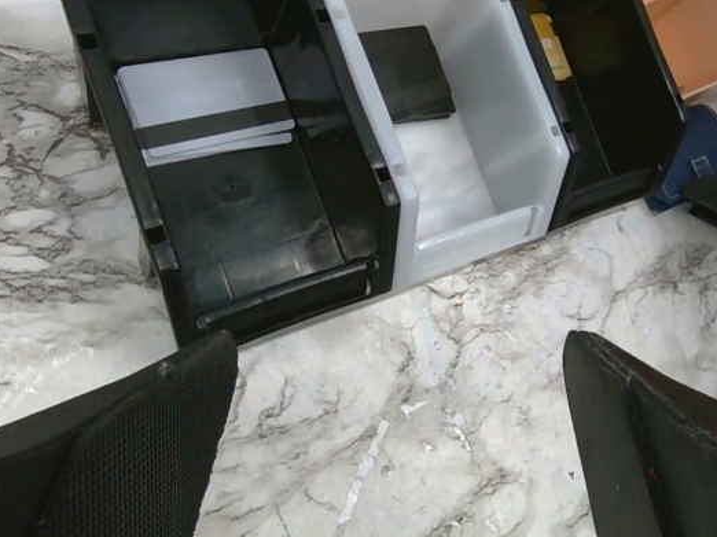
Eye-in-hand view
> For the white tray at 500,84, the stationary target, which direction must the silver-grey card at 201,98 be moved horizontally in the image?
Right.
> To get to the silver-grey card at 201,98 in this view, which way must the black card at 408,70 slide, left or right?
Left.
> Would moving the gripper ahead by 0.1 meters leave its fingertips short of the silver-grey card at 201,98?
Yes.
